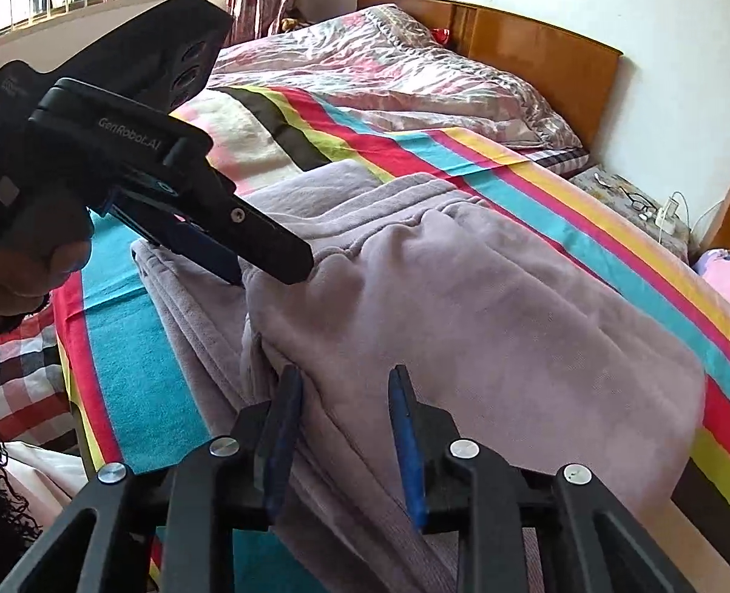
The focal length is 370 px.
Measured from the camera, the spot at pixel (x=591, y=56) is 104.0 cm away.
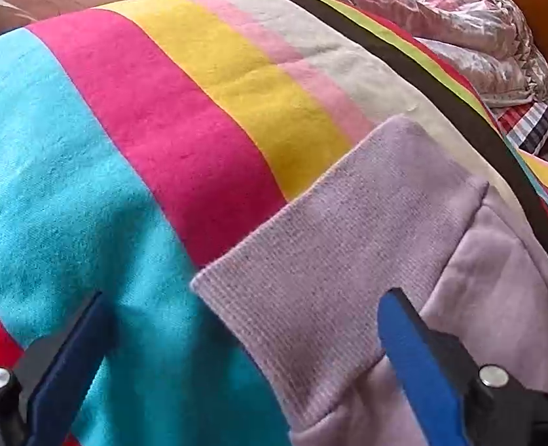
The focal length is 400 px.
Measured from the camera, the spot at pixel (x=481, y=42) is 85.3 cm away.
